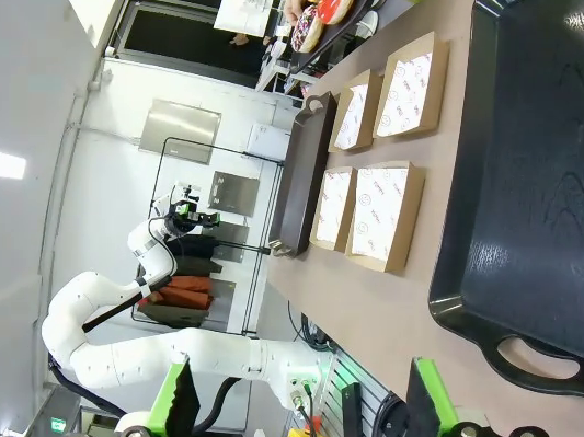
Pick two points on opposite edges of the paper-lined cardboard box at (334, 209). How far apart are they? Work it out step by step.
True size ≈ 15.0 cm
Edge pixels: (326, 249), (344, 167)
Size in pixels = √((344 − 326)² + (249 − 167)²) = 84 px
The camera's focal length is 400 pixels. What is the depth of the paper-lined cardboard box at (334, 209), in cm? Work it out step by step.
Depth = focal length × true size ÷ size in pixels = 400 × 15.0 ÷ 84 = 71.4 cm
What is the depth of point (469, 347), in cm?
35.9
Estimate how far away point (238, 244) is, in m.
4.277
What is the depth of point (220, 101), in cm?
404.5
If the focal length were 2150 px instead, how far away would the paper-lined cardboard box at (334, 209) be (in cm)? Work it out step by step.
Depth = focal length × true size ÷ size in pixels = 2150 × 15.0 ÷ 84 = 383.9 cm
